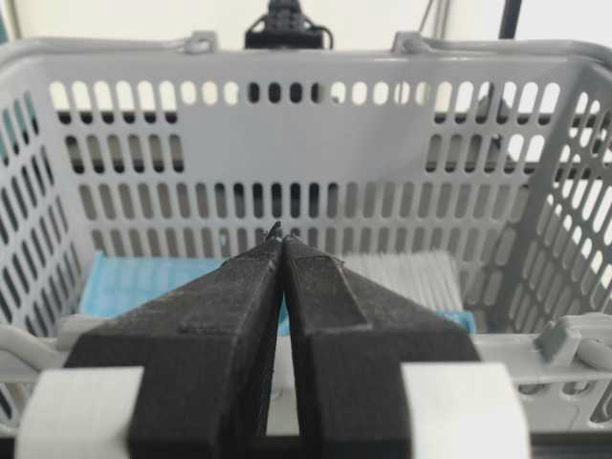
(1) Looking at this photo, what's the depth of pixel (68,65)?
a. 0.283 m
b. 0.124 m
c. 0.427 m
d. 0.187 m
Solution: c. 0.427 m
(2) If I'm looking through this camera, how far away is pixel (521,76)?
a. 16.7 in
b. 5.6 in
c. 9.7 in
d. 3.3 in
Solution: a. 16.7 in
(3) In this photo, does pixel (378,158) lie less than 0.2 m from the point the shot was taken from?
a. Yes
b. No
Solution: b. No
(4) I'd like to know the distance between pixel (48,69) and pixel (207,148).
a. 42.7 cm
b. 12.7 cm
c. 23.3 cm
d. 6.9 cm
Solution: b. 12.7 cm
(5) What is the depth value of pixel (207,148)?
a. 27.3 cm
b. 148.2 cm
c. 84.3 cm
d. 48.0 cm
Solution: d. 48.0 cm
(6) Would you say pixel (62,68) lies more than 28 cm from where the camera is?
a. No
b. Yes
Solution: b. Yes
